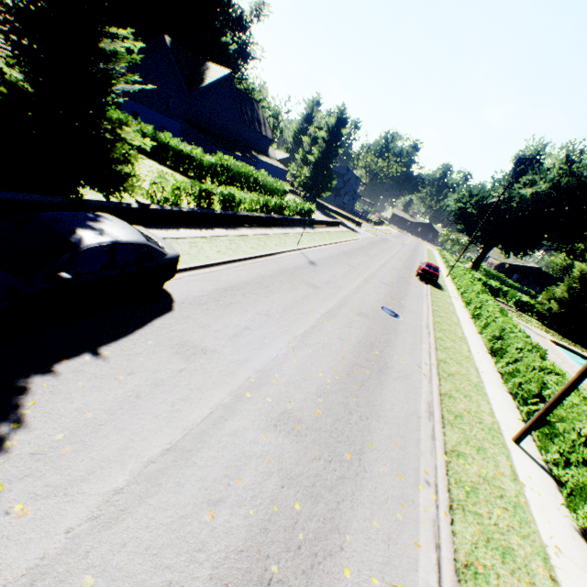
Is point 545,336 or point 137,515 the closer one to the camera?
point 137,515

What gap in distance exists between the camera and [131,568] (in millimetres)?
3174

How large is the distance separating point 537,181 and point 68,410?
54.7 meters

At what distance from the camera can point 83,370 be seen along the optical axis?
5039 millimetres

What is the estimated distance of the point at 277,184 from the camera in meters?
24.0

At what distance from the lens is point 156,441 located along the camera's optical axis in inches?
176

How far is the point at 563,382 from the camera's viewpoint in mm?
10398

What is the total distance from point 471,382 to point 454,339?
423 cm

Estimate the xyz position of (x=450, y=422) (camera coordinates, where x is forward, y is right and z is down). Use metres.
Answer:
(8.06, 4.32, 3.54)

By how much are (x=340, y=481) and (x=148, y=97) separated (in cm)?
4459

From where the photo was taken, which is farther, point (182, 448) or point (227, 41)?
point (227, 41)

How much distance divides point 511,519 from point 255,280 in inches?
378

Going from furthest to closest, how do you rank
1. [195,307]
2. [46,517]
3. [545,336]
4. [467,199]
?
[467,199] > [545,336] > [195,307] > [46,517]

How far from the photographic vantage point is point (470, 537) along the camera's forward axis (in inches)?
201

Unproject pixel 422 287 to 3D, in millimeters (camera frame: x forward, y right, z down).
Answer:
(24812, 10894, -504)

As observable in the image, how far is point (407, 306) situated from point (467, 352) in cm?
424

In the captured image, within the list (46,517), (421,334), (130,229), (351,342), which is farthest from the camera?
(421,334)

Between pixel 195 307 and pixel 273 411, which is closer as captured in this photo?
pixel 273 411

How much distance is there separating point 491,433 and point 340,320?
5.71 m

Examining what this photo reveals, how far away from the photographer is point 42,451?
377cm

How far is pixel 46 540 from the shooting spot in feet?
10.2

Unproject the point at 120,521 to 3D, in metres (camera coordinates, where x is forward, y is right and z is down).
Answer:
(3.48, -2.05, 2.70)

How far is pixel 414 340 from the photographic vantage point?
42.1ft
